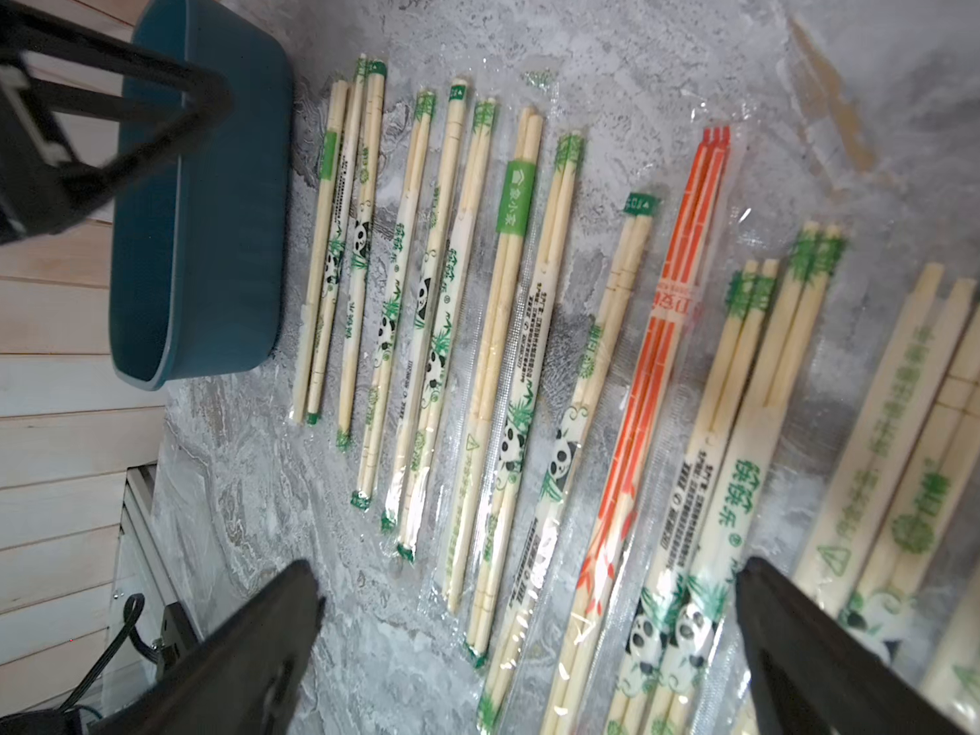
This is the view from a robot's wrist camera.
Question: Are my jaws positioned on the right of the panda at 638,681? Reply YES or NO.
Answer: NO

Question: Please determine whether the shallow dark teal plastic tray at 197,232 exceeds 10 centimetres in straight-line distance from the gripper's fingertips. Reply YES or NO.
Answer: YES

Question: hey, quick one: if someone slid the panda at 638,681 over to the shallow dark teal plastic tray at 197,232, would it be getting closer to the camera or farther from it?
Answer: farther

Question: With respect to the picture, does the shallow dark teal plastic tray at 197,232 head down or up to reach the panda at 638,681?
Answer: down

